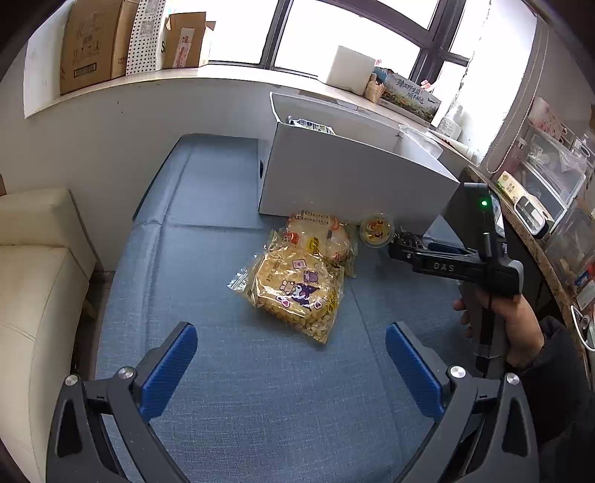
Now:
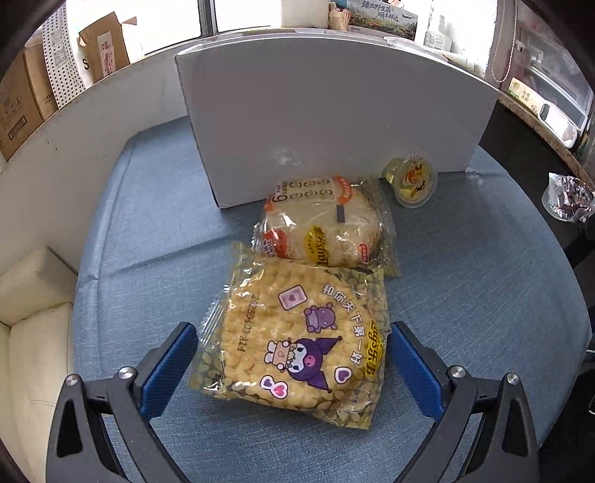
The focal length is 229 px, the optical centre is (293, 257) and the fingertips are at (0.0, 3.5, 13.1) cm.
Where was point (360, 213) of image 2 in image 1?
[340, 238]
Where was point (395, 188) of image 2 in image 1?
[363, 231]
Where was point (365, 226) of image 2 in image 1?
[341, 245]
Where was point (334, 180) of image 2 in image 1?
[330, 217]
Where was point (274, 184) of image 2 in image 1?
[296, 209]
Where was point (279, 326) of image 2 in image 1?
[290, 274]
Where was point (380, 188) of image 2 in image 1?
[355, 229]
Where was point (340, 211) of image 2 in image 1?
[329, 233]
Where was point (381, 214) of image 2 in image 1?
[352, 243]
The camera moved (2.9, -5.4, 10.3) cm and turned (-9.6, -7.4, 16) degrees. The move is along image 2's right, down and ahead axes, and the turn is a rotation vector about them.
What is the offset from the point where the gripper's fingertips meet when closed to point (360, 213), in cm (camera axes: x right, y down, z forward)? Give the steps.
Same point in image 1: (340, 238)
Lens distortion: small
With the camera's turn undone = (340, 238) rotated by (9.6, 7.4, -16) degrees = (360, 180)
Disparity in y = 180 − 213 = -33 px
Pixels from centre = 180 − 257 = -77 px
Depth = (focal length × move down − pixels from centre × move ahead) ÷ disparity = (229 × (-5.4) − (-77) × 10.3) ÷ (-33) = (-1236.6 − (-793.1)) ÷ (-33) = -443.5 ÷ (-33) = 13.4 cm
Right of the camera ≈ 4.1 cm
Down from the camera ≈ -2.7 cm
Offset = (right, down, depth) − fingertips = (4.1, -2.7, 13.4) − (0.0, 3.5, 13.1) = (4.1, -6.2, 0.3) cm
Is that point where the fingertips would close? no
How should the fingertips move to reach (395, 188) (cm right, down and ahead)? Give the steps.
Same point in image 1: (363, 231)
Lens distortion: too large to triangulate
Depth ≈ 15.9 cm
Right of the camera ≈ 7.9 cm
Down from the camera ≈ -5.4 cm
Offset = (right, down, depth) − fingertips = (7.9, -5.4, 15.9) − (0.0, 3.5, 13.1) = (7.9, -8.9, 2.8) cm
Is that point where the fingertips would close? no
